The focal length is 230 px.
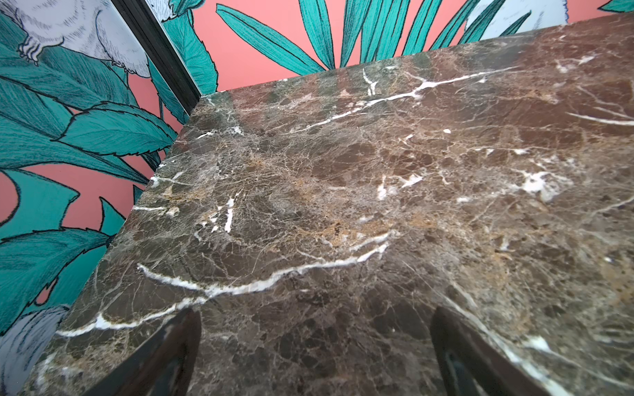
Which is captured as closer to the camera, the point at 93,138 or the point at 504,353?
the point at 504,353

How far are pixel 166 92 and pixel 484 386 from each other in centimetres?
51.0

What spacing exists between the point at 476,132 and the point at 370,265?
0.549 ft

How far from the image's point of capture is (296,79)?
367 mm

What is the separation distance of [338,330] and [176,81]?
0.454m

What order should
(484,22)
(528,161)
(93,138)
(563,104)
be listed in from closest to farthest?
(528,161) → (563,104) → (93,138) → (484,22)

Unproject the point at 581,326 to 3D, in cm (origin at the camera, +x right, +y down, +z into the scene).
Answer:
(14.5, 6.6, 13.3)

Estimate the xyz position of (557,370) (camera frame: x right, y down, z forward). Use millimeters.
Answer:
(124, 83, 125)

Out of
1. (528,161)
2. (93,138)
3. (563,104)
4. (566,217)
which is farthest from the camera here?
(93,138)

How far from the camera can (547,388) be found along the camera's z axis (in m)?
0.122

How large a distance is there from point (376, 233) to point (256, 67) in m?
0.358

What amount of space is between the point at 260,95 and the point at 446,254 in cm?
32.4

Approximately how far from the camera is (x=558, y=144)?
20.1cm

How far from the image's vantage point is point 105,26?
303 mm

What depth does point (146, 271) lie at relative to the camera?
213 mm

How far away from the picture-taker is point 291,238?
20.2cm

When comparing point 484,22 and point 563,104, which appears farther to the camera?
point 484,22

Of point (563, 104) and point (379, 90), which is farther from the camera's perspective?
point (379, 90)

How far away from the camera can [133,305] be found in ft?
0.645

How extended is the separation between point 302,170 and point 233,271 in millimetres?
113

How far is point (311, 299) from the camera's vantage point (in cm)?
17.0

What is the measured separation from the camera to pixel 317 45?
1.216 ft

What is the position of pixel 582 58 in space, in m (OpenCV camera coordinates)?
(0.295, -0.145, 0.256)
